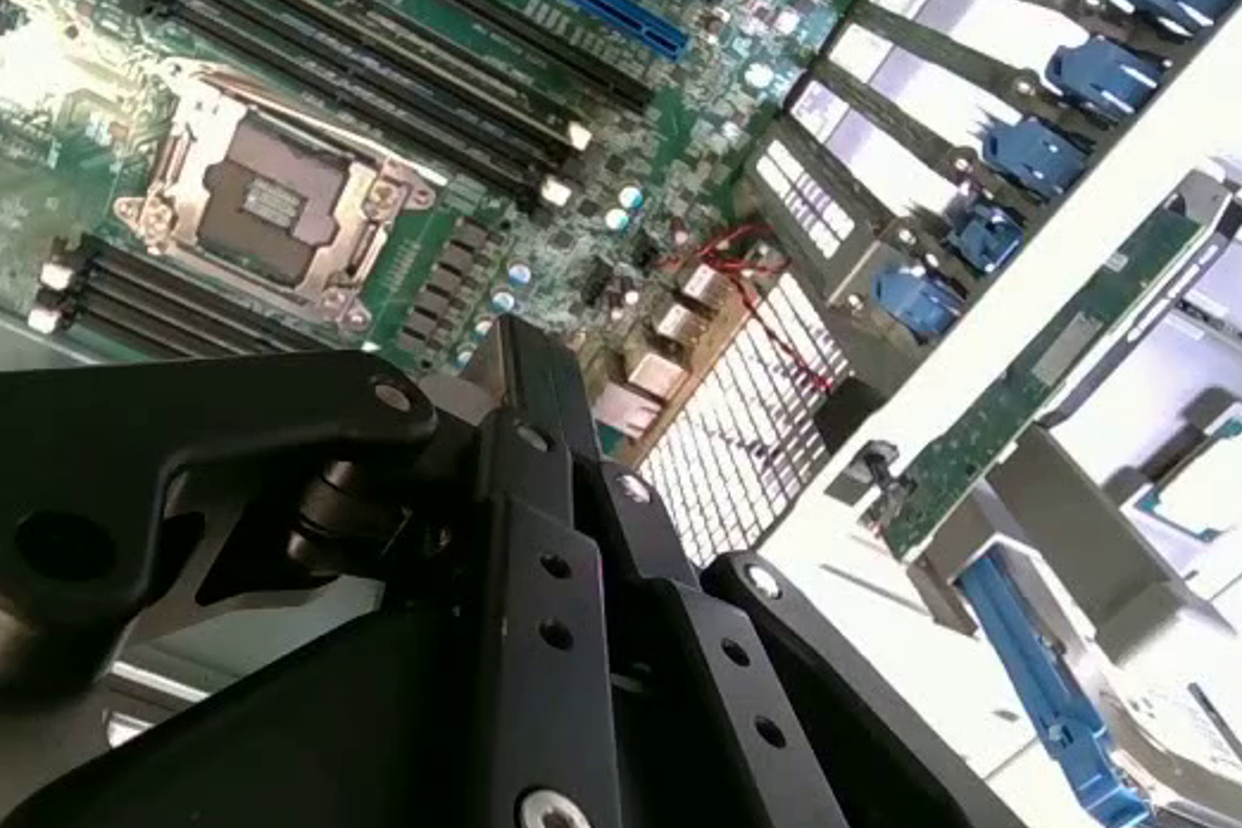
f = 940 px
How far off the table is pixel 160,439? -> ~258 mm
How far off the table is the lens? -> ~327 mm
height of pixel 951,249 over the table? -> ~117 mm
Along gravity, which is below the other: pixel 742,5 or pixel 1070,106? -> pixel 742,5
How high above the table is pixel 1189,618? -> ~133 mm
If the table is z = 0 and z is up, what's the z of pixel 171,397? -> ~251 mm
